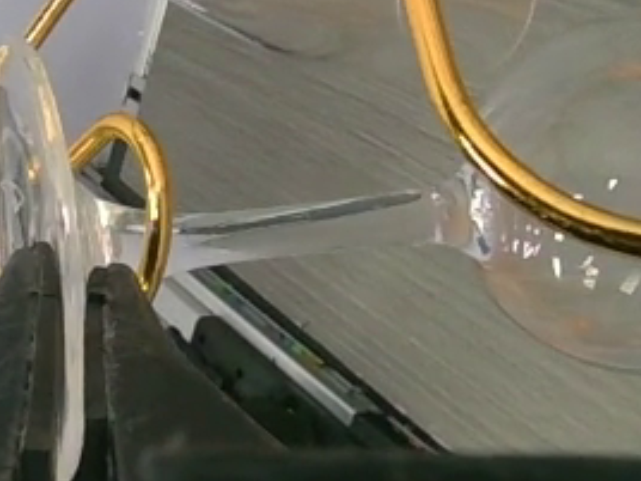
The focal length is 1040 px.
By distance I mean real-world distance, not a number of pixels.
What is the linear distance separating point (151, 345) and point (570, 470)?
74 mm

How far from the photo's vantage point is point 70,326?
0.375 feet

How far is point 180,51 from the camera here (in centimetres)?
68.5

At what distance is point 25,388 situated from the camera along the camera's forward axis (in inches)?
3.65

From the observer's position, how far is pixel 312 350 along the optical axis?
606 millimetres

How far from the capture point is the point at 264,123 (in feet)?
2.06

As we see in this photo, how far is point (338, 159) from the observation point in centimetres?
58.6

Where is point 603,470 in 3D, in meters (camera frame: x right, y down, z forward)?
(0.009, 0.008, 0.038)

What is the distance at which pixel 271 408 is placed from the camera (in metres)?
0.61

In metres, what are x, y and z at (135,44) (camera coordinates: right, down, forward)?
(-0.136, -0.144, 0.742)

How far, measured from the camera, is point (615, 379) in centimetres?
47.6

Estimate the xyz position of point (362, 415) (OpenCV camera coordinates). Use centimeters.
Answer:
(1.9, 9.2, 57.6)

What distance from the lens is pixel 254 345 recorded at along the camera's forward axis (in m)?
0.63
